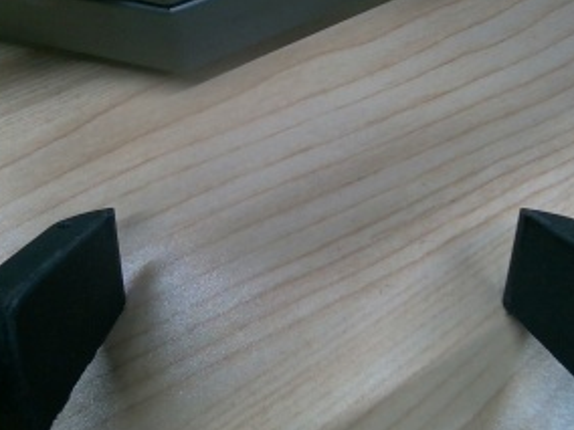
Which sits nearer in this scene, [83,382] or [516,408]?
[83,382]

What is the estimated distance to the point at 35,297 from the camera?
0.214ft

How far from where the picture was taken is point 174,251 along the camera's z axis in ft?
0.44

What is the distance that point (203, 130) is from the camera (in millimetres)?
155

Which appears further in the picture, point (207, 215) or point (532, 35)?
point (532, 35)

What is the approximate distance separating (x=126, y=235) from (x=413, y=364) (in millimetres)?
92

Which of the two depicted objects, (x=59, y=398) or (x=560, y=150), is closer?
(x=59, y=398)

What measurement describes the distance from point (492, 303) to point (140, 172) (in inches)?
4.59

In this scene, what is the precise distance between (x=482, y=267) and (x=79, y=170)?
5.22 inches

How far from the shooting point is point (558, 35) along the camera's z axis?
185mm

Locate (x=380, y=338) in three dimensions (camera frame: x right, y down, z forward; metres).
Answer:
(0.026, 0.034, 0.123)

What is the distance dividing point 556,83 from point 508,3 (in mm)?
49

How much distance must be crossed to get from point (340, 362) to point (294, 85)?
0.332ft

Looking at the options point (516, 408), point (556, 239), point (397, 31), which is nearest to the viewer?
point (556, 239)

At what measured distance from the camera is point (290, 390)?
11.6 cm

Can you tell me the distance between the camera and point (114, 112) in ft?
0.52

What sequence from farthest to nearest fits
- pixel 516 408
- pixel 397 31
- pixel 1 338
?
pixel 397 31
pixel 516 408
pixel 1 338

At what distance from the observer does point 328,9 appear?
0.17 metres

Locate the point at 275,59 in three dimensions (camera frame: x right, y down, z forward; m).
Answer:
(-0.005, -0.062, 0.172)

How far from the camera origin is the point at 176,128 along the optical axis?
15.5 cm

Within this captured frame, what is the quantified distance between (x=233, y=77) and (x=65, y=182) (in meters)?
0.07

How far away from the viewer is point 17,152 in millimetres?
147

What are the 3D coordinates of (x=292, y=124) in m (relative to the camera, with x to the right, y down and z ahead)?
(0.002, -0.033, 0.158)
